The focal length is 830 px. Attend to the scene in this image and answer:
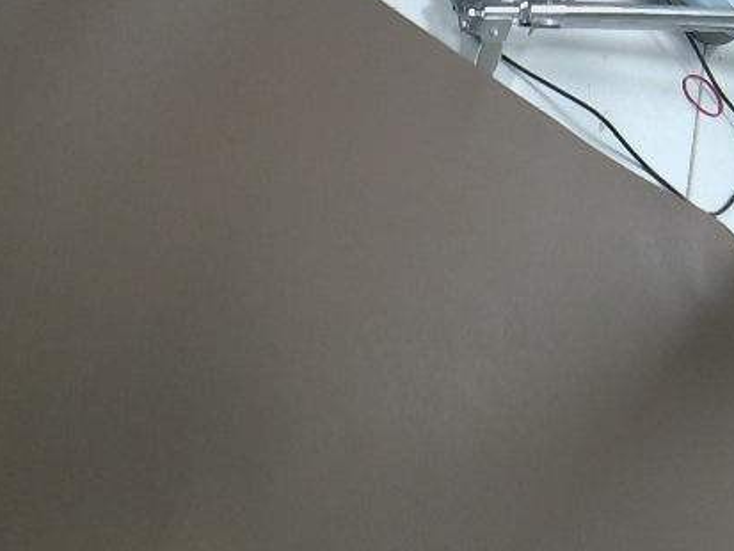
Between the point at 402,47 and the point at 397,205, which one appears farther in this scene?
the point at 402,47

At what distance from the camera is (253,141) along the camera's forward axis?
305 mm

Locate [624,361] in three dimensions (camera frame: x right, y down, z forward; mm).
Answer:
(106, 36, 339)

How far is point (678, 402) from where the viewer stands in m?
0.34

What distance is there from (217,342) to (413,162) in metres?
0.12

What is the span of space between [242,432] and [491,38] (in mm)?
379

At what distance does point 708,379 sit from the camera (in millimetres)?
357

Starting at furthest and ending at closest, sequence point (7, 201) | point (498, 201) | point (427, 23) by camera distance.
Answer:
point (427, 23) → point (498, 201) → point (7, 201)

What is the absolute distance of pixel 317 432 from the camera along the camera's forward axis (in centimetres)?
26.3

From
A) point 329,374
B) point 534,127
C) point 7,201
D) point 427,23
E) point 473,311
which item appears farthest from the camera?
point 427,23

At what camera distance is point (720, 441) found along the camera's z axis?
13.49 inches

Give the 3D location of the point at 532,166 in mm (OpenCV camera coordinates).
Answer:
(74, -49, 369)

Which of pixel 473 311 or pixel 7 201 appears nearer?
pixel 7 201

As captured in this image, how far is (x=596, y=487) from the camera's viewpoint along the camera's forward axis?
0.989ft

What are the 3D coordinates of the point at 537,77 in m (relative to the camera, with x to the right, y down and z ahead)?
(0.121, -0.140, 0.581)

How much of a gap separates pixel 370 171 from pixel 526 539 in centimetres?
14.8

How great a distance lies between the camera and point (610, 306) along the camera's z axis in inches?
13.79

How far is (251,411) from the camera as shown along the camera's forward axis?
0.843 feet

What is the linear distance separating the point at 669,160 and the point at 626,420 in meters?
0.34

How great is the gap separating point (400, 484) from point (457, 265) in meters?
0.09

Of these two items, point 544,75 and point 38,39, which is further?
point 544,75

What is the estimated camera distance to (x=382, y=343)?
0.29 meters
